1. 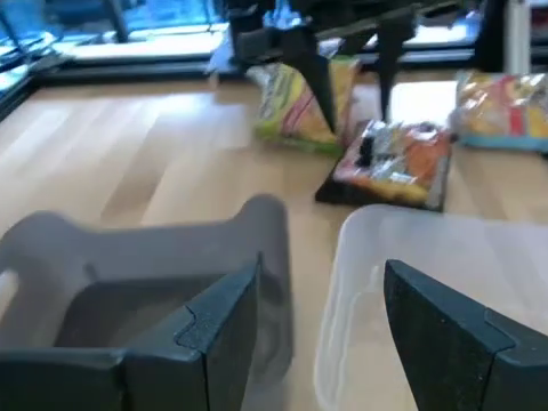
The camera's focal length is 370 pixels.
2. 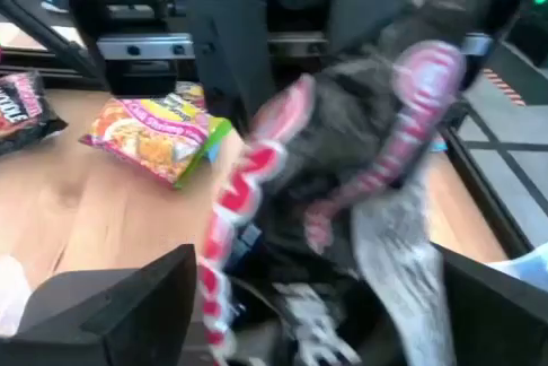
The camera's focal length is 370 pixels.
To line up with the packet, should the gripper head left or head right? left
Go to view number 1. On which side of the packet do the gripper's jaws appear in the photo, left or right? left
